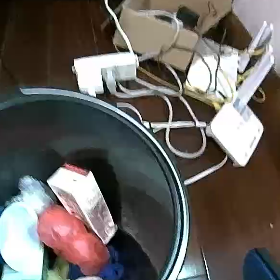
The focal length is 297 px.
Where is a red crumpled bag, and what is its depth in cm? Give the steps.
Position in the image: (73, 239)
Endpoints: (41, 213), (103, 267)
Apparent span = √((103 − 41)² + (267 − 213)²) = 82 px
Physical span ≈ 10.4 cm
Distance = focal length × physical span ÷ apparent span = 297 × 10.4 ÷ 82 = 37.7 cm
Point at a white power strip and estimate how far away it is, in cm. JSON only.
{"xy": [106, 69], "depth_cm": 59.1}
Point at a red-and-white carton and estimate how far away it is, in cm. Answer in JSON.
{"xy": [84, 201], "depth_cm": 35.3}
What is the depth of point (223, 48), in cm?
73.3
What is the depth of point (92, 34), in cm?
72.1
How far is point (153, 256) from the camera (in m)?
0.29
